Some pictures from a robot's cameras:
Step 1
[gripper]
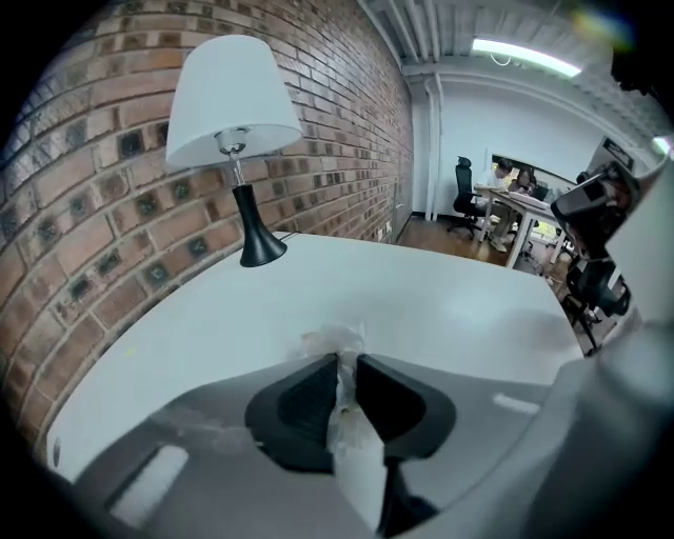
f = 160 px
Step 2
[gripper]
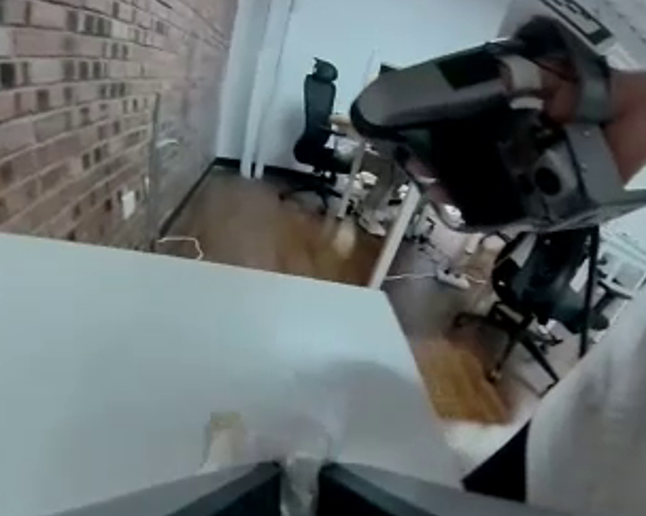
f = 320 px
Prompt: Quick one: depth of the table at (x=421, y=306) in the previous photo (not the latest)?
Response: 6.2 inches

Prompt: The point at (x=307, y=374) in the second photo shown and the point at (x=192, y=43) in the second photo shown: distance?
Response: 74.7 inches

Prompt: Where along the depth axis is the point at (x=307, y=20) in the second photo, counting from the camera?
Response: 95.1 inches

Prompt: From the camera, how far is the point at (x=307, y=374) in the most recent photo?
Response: 6.3 inches

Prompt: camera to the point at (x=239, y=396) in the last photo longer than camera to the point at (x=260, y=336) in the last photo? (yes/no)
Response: No

